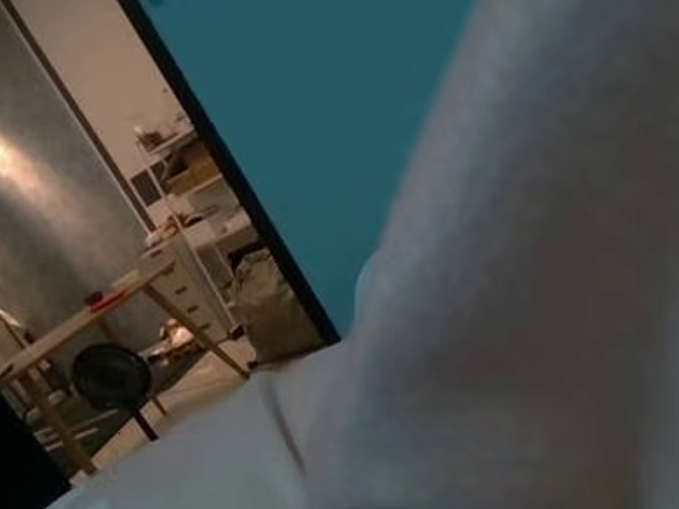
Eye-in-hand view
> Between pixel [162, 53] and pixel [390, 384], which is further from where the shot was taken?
It's pixel [162, 53].
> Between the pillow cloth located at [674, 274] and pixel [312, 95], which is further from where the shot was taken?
It's pixel [312, 95].
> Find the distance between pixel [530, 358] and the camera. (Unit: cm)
Estimated at 6.1 centimetres.
